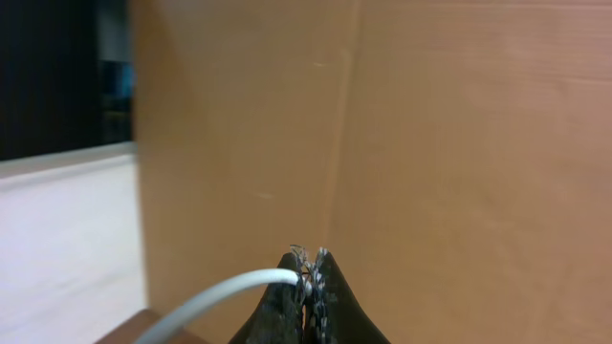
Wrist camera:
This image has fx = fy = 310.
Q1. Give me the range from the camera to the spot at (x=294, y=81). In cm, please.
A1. 44.5 cm

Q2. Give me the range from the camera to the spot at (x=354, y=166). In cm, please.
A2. 43.8 cm

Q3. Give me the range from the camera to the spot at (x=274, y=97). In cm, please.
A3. 46.2 cm

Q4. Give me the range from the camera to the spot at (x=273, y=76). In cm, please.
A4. 45.5 cm

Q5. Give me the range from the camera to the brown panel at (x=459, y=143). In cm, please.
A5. 37.7 cm

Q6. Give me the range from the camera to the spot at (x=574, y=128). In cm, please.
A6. 32.9 cm

